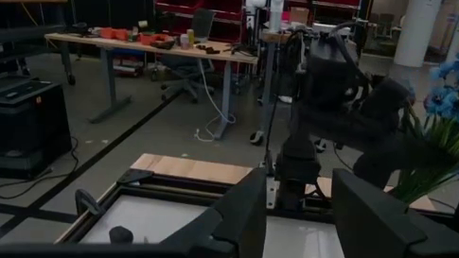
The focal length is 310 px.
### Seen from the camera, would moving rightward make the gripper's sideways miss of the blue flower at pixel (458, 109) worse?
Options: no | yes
no

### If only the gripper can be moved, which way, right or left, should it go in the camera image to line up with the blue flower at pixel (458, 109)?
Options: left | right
right

